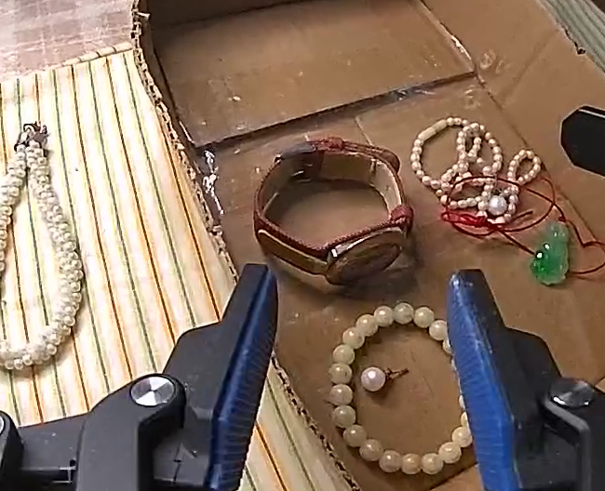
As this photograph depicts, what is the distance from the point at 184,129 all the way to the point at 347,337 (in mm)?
111

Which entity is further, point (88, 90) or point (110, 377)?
point (88, 90)

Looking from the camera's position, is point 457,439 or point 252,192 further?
point 252,192

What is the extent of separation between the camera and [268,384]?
7.99 inches

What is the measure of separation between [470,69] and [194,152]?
0.150m

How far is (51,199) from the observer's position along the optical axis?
0.218 meters

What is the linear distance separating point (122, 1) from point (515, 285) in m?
0.246

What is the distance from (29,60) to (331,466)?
9.21 inches

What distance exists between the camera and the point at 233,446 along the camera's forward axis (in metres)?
0.079

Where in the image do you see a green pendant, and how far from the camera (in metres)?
(554, 258), 0.228 metres

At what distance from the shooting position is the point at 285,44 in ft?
0.887

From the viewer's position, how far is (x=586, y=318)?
0.730 feet

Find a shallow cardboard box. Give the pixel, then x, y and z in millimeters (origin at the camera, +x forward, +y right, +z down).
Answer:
(552, 72), at (237, 115, -77)

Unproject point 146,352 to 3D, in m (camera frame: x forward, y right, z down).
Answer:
(0.200, -0.056, 0.040)

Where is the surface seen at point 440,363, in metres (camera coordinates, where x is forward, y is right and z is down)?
(0.207, 0.050, 0.045)

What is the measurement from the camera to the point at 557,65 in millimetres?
234

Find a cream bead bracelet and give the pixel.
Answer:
[403,389]

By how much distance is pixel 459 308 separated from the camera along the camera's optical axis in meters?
0.107

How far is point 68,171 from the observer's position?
9.01 inches

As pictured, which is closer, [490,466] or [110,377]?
[490,466]

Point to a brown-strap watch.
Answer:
[338, 226]
